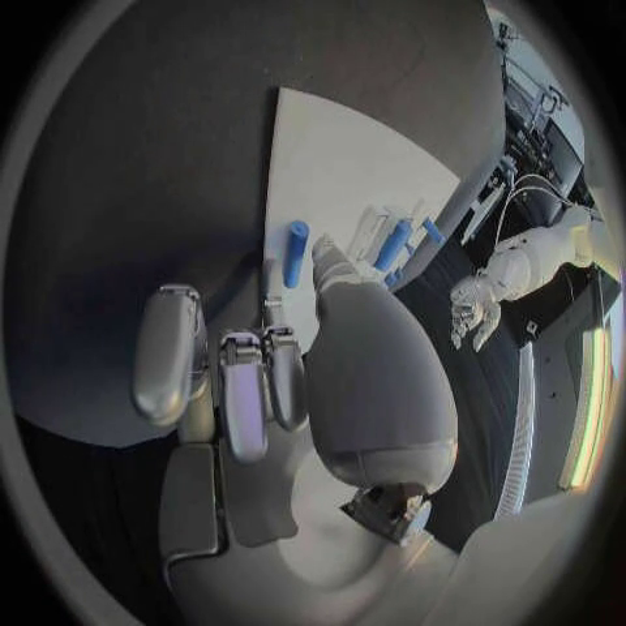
what's the real distance the spot at pixel (x=387, y=194) to the spot at pixel (x=253, y=227)
a) 14.6 centimeters
b) 7.3 centimeters
=> a
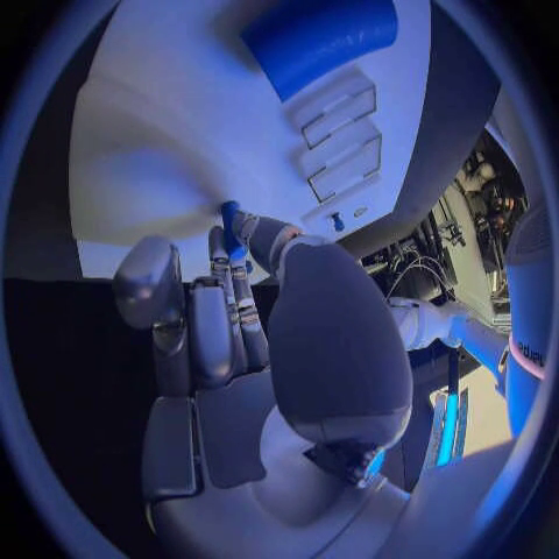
what's the real distance the spot at pixel (x=373, y=131) to the spot at pixel (x=389, y=232)
a) 70.7 centimeters
b) 42.9 centimeters
c) 15.8 centimeters
d) 26.0 centimeters
=> b
